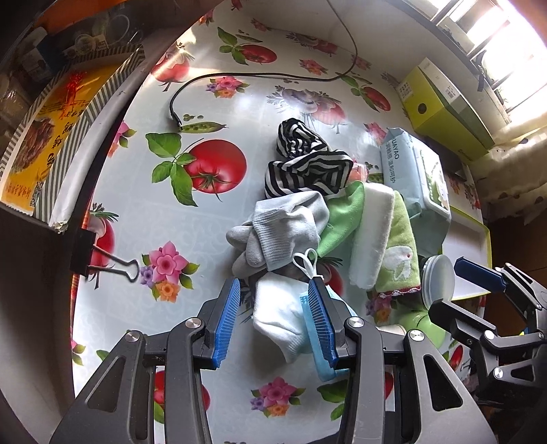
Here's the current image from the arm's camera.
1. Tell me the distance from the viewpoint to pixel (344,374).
19.4 centimeters.
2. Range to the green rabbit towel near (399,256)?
18.9 centimeters.
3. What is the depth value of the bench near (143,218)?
18.5 centimeters.
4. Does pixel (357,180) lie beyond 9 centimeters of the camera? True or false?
True.
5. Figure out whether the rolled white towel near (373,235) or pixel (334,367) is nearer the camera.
Pixel (334,367).
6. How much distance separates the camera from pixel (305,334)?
15.9 centimeters.
